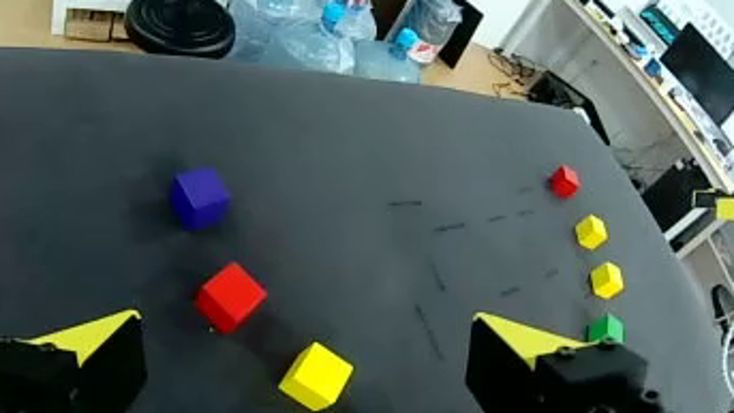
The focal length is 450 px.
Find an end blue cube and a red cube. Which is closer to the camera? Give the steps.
End blue cube: at (202, 197), depth ≈ 30.2 cm
Red cube: at (230, 296), depth ≈ 26.1 cm
Compare the depths: 26.1 < 30.2
Closer to the camera: red cube
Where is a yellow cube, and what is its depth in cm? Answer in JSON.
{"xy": [315, 381], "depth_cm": 24.4}
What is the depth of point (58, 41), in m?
1.401
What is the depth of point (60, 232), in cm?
26.9
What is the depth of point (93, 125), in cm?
33.6
